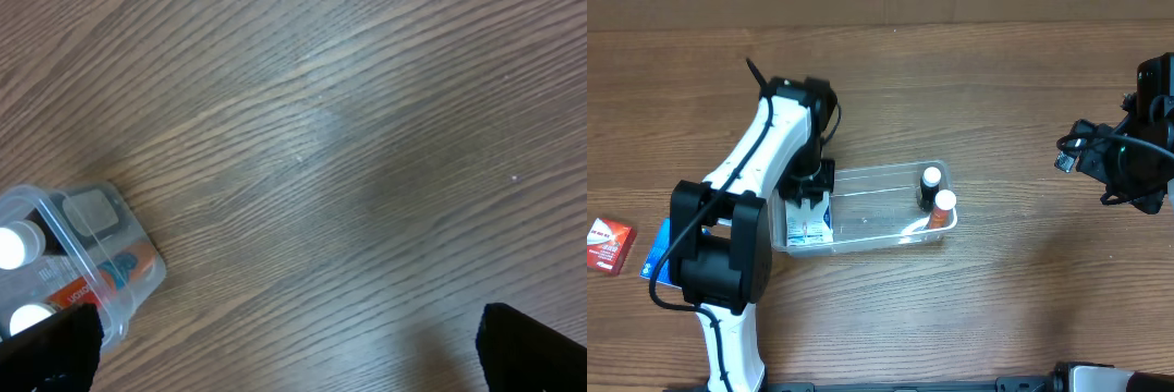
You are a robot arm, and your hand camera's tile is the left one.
Where's the container at (79, 225) relative to the claw, left or right? Answer in a sentence.
Measured against the claw, the container at (79, 225) lies left.
How much reach is still needed along the approach axis to get level with the container at (79, 225)? (in cm) Answer in a sentence.
The remaining forward travel before the fingers are even with the container at (79, 225) is 18.5 centimeters.
